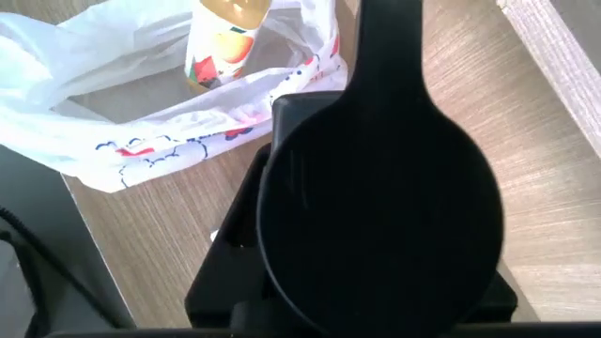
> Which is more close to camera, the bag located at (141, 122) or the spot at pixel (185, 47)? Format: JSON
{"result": "bag located at (141, 122)"}
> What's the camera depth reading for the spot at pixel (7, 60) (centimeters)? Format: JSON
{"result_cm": 22.7}
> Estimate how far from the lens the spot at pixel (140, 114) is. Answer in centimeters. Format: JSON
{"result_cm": 33.2}
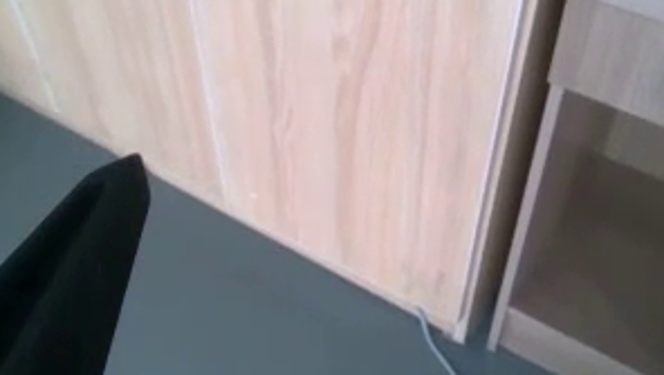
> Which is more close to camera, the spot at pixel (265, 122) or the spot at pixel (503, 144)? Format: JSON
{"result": "spot at pixel (503, 144)"}
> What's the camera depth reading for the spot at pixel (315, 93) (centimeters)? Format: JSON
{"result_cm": 84.1}
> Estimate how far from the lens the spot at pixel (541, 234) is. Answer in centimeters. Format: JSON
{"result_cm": 93.0}
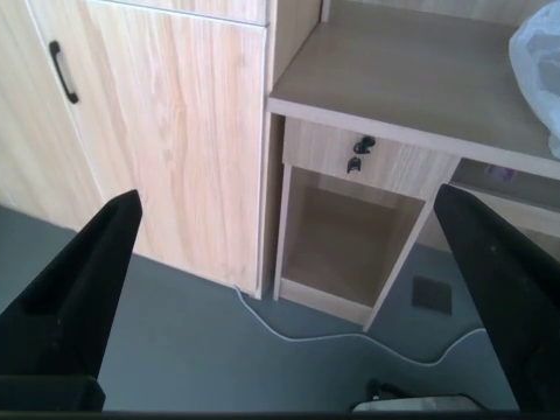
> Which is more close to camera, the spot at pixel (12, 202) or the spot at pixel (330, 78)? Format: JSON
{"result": "spot at pixel (330, 78)"}
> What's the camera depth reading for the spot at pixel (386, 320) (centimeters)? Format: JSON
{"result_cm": 99.9}
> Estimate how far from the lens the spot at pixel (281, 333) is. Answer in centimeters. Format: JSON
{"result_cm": 95.1}
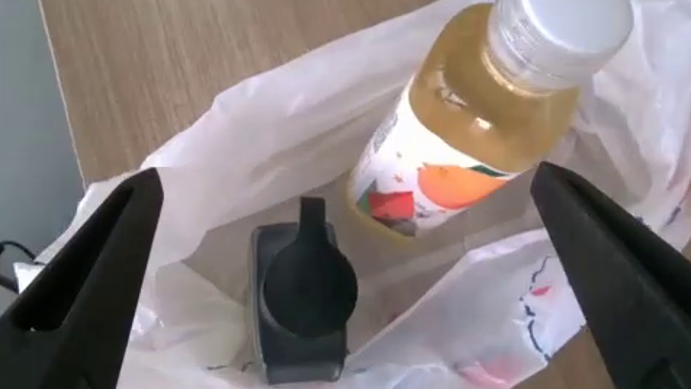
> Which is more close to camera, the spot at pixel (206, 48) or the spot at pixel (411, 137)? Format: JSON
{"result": "spot at pixel (411, 137)"}
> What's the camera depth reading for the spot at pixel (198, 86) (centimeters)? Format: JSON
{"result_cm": 30.9}
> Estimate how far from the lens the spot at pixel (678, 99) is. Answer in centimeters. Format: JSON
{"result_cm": 25.8}
